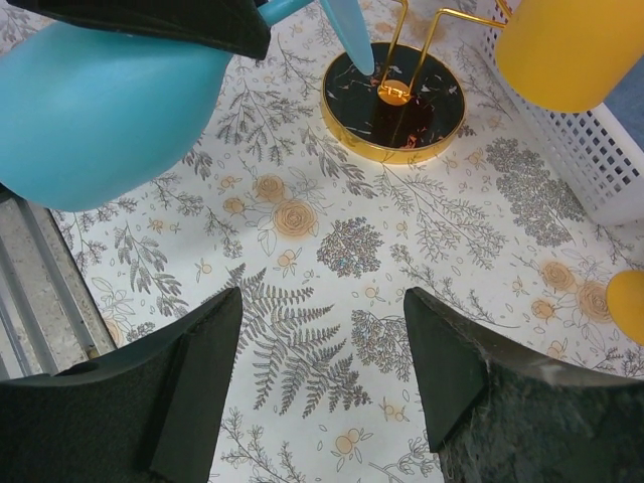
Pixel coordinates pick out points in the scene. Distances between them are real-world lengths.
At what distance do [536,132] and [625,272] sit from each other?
168mm

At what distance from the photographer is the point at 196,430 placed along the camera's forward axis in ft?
0.32

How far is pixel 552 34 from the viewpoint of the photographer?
22.7cm

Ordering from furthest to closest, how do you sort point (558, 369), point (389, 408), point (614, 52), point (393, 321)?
point (393, 321) → point (389, 408) → point (614, 52) → point (558, 369)

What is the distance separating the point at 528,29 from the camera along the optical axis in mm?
239

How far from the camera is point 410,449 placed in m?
0.29

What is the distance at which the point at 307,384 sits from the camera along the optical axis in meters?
0.31

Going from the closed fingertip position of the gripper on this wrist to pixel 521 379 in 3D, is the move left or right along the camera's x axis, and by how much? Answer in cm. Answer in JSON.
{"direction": "right", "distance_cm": 3.3}

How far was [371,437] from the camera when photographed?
11.69 inches

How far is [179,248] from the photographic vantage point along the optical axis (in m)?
0.35

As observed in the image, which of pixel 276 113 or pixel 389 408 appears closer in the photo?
pixel 389 408

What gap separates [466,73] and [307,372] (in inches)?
15.17

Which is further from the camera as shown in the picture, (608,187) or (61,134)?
(608,187)

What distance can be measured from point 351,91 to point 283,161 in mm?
106

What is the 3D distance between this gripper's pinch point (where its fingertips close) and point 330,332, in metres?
0.19

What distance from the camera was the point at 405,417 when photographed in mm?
304

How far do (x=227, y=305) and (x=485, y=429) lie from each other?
8.3 cm

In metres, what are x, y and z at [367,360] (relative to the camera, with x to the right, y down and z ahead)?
(0.034, 0.093, 0.320)

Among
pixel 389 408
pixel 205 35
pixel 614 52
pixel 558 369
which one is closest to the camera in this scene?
pixel 558 369

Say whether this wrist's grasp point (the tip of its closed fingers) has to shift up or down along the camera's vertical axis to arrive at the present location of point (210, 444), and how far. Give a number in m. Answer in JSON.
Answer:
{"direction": "down", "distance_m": 0.038}

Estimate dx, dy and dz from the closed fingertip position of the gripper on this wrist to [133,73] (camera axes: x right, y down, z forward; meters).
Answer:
(-0.074, -0.086, 0.003)

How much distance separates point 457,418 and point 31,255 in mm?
374

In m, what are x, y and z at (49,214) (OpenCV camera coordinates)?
(-0.248, -0.028, 0.351)

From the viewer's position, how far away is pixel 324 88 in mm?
409

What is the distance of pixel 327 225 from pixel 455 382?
279 millimetres

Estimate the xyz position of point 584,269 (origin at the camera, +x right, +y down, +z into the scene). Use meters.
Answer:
(0.245, 0.022, 0.370)
